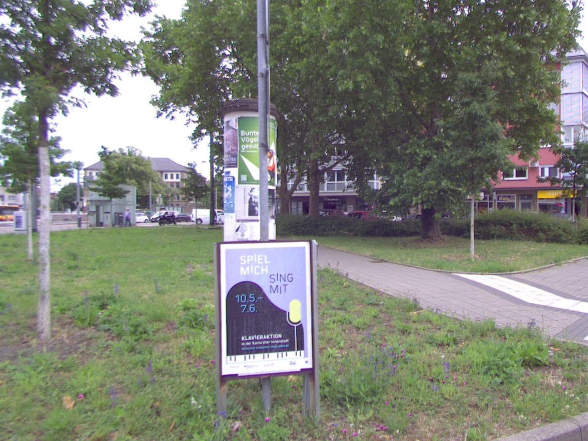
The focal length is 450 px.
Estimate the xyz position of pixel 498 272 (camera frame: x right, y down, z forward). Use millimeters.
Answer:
(4852, 1200, 10233)

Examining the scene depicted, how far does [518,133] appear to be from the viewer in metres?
18.1

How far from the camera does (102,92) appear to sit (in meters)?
6.20

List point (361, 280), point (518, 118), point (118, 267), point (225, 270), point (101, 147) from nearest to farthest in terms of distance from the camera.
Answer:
point (361, 280) → point (225, 270) → point (118, 267) → point (518, 118) → point (101, 147)

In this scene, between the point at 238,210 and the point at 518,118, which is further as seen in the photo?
the point at 518,118

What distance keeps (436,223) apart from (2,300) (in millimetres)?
18093

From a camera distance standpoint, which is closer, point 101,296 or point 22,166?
point 101,296

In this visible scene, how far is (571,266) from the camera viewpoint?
11.5 meters

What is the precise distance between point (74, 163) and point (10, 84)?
30.2ft

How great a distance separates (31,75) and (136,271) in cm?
774

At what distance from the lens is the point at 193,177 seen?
40870mm

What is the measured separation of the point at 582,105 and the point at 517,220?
24.5 meters

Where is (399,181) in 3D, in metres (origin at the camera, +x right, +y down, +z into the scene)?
(4.07, -1.46, 16.97)

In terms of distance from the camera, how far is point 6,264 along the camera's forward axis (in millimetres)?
12772

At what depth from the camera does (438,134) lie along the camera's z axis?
1696 cm

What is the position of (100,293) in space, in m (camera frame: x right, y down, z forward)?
(-3.26, 1.19, 8.07)

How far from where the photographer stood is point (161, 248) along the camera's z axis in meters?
19.9

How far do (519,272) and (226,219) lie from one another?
24.1ft

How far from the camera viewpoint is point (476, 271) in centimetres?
1041

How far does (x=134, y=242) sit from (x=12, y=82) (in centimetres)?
1975

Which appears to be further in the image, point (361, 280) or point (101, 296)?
point (361, 280)

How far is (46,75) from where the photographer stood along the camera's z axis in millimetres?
4990

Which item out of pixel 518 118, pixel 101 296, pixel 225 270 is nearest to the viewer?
pixel 101 296
